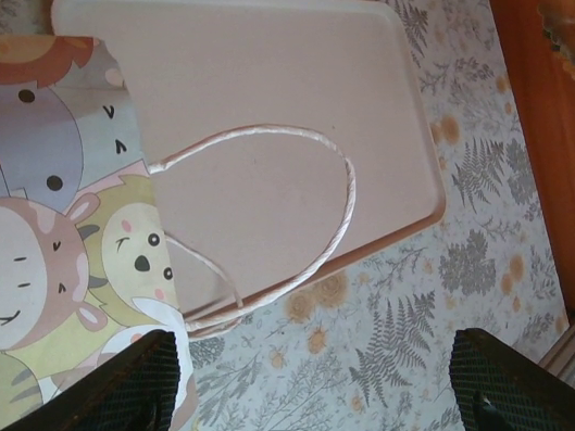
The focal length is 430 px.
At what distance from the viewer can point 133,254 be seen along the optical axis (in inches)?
7.16

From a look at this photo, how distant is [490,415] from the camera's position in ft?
0.262

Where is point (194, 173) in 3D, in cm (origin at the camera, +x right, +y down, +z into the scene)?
(-7.4, -3.4, 34.2)

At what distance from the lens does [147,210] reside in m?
0.185

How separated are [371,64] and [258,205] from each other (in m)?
0.228

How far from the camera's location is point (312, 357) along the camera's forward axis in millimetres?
392

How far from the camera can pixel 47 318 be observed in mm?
164

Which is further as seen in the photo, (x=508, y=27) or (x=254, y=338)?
(x=508, y=27)

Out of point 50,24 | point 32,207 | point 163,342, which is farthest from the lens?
point 50,24

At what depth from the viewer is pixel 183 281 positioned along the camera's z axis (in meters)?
0.329

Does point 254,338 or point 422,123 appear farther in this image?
point 422,123

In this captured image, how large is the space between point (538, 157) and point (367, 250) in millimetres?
460

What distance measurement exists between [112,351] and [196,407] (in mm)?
57

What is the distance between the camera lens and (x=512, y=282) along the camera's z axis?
60.6 centimetres

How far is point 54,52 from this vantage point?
179 millimetres

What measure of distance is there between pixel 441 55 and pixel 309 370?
1.446 feet

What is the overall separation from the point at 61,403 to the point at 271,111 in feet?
1.146

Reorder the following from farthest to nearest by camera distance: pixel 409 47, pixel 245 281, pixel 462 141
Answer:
pixel 462 141, pixel 409 47, pixel 245 281

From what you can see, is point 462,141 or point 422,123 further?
point 462,141

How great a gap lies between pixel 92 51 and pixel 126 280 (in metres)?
0.101

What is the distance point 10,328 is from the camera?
157 mm

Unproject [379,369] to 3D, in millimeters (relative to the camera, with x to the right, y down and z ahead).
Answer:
(96, 160, 439)

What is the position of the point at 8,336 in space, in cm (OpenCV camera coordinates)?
(-10.0, 4.3, 15.7)
